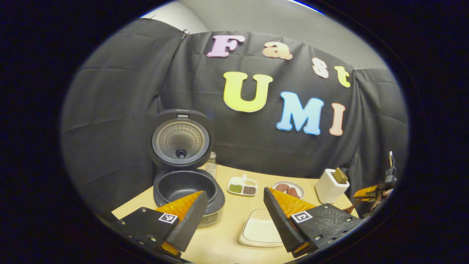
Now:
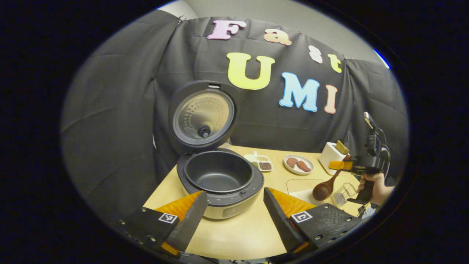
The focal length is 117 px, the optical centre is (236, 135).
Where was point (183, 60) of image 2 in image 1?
[185, 80]
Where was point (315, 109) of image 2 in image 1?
[317, 132]
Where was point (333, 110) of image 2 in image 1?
[340, 132]
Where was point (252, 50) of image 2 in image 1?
[250, 68]
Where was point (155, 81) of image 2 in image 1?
[159, 98]
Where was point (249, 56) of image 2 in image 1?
[245, 75]
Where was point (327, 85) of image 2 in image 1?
[333, 104]
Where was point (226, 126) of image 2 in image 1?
[203, 151]
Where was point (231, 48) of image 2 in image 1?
[229, 67]
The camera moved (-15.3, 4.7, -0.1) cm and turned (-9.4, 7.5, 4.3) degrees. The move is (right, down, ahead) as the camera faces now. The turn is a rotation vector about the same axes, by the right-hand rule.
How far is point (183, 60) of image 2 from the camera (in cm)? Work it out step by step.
Match in image 1: (185, 80)
Lens distortion: too large to triangulate
Estimated depth ≈ 62.5 cm
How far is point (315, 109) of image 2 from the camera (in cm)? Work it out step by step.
Match in image 1: (317, 132)
Lens distortion: too large to triangulate
Estimated depth ≈ 83.9 cm
